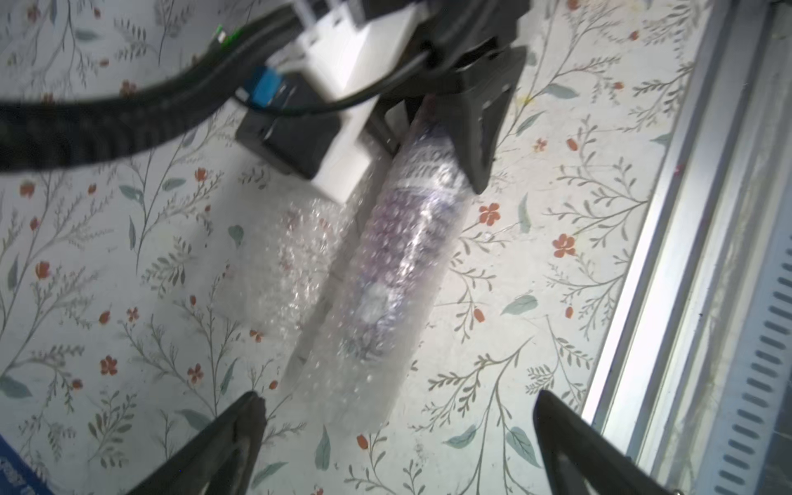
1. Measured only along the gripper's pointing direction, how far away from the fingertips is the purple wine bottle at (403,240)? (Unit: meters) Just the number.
0.090
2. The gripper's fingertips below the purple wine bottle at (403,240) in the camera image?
yes
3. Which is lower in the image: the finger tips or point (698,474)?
point (698,474)
